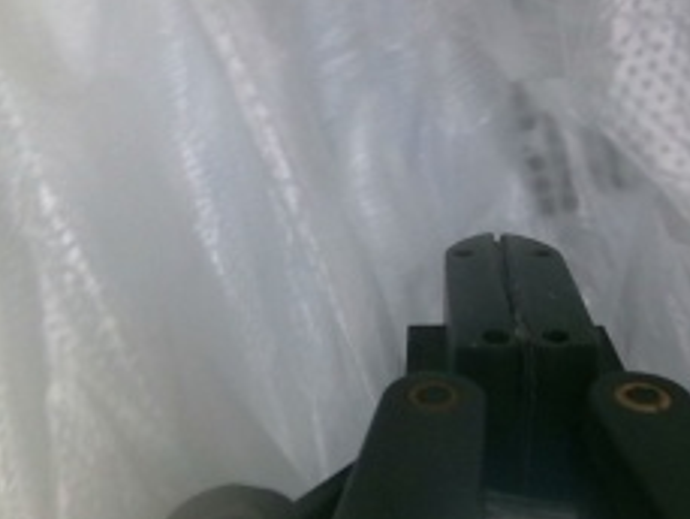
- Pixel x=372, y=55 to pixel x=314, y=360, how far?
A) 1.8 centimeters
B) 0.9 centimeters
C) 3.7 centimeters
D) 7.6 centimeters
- D
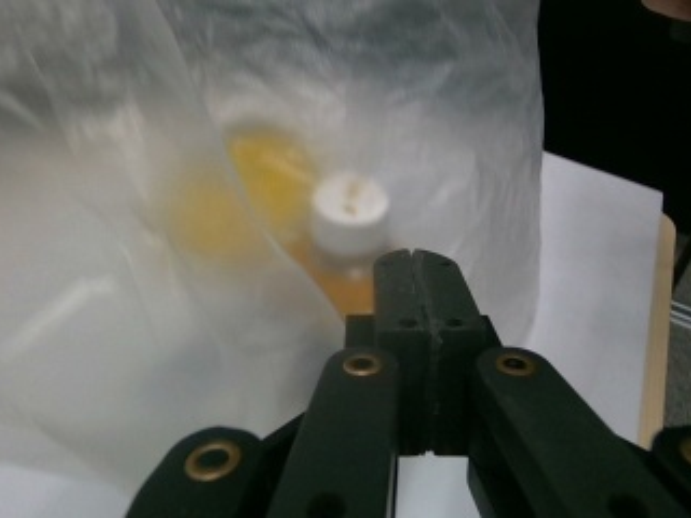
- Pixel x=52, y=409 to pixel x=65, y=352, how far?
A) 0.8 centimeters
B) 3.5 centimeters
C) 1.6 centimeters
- B
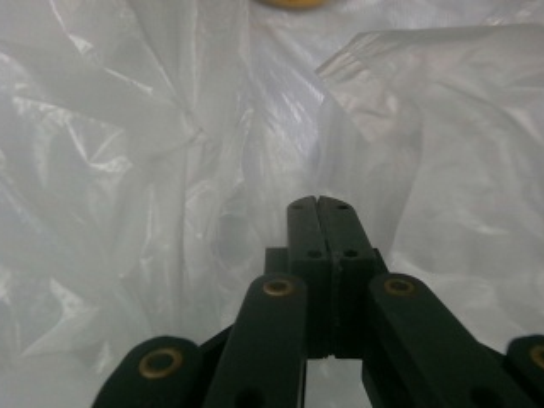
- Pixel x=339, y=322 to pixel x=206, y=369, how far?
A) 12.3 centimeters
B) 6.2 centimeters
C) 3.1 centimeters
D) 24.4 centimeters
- C
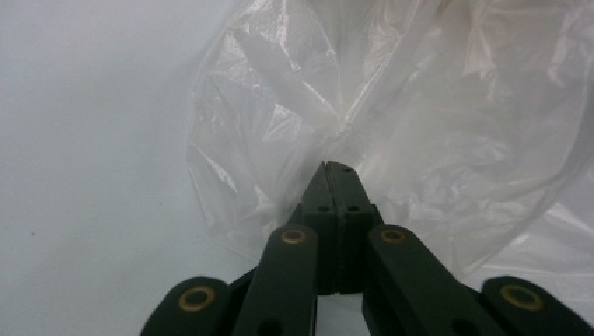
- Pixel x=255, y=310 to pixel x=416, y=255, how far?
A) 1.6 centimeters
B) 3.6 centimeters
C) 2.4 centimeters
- B
